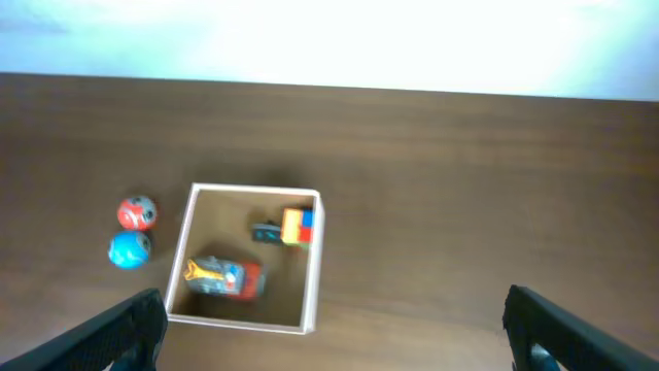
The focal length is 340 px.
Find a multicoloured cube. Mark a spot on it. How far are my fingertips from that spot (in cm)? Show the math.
Where the fingertips would meet: at (325, 307), depth ≈ 9.5 cm
Multicoloured cube: at (299, 217), depth ≈ 51.3 cm
Forward = object depth - fingertip depth = 51.3 - 9.5 = 41.8 cm
Right of the fingertips ≈ -4.2 cm
Down from the fingertips ≈ 1.7 cm
Distance = sqrt(forward^2 + right^2 + down^2) = sqrt(41.8^2 + (-4.2)^2 + 1.7^2) = 42.0 cm
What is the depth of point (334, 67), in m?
0.620
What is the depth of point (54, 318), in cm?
53.6
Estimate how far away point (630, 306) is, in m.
0.480
